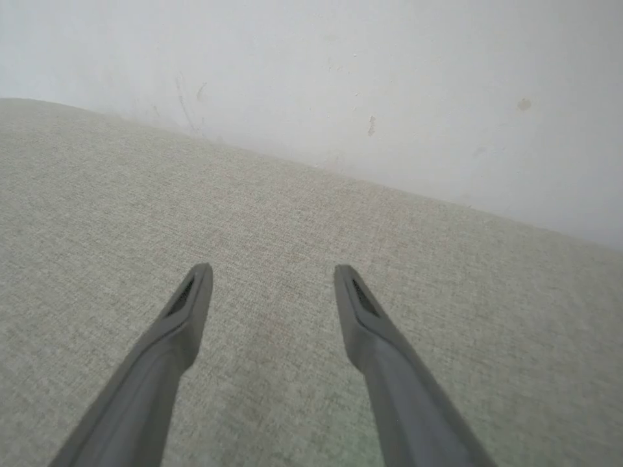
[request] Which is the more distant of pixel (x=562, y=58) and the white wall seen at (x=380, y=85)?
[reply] the white wall seen at (x=380, y=85)
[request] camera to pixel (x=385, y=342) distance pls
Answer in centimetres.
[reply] 7.8 cm
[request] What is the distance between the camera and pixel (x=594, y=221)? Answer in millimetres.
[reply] 309 mm
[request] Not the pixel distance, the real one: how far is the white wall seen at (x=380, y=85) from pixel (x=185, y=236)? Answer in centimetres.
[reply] 24.3 cm
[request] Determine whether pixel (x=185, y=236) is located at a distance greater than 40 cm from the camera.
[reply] no
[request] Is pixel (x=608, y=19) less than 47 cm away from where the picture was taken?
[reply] yes
